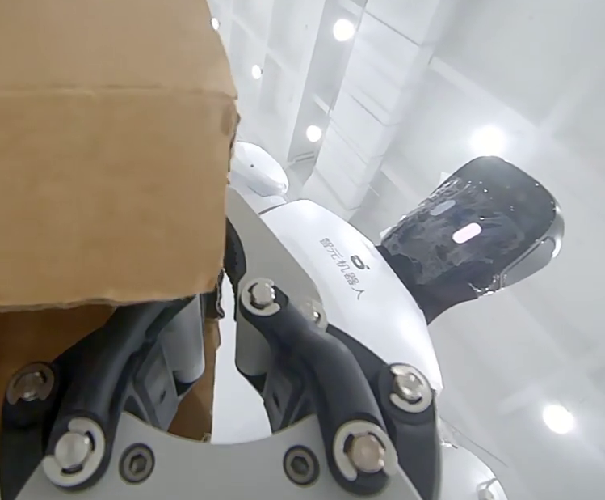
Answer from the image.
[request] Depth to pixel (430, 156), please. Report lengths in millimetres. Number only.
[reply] 4461
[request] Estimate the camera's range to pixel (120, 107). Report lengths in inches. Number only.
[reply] 2
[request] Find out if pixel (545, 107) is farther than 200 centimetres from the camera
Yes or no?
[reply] yes
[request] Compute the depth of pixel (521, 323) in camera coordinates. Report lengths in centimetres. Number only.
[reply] 422
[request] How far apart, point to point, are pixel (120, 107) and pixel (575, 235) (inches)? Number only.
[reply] 167
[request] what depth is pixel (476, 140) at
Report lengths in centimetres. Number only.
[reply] 406
